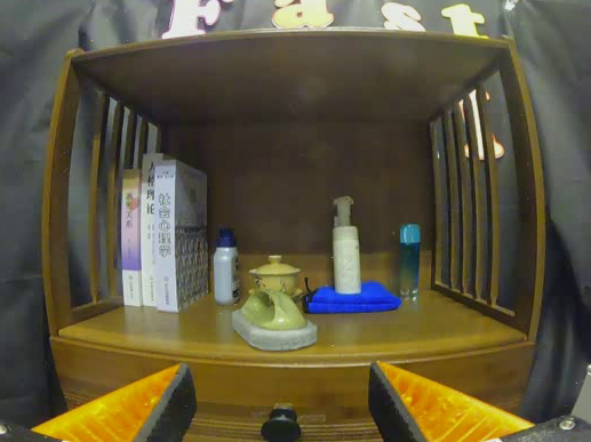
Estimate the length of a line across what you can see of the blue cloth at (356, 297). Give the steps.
Physical span ≈ 12.6 cm
Opposite edges: (309, 300), (395, 295)
Apparent span = √((395 - 309)² + (300 - 295)²) = 86 px
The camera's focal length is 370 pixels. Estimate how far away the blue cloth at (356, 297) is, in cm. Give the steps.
Depth = focal length · physical span / apparent span = 370 · 12.6 / 86 = 54.2 cm
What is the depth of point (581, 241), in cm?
89.6
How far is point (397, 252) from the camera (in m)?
0.684
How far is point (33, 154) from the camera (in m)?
0.919
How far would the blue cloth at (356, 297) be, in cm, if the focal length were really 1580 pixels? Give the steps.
Depth = focal length · physical span / apparent span = 1580 · 12.6 / 86 = 231.5 cm
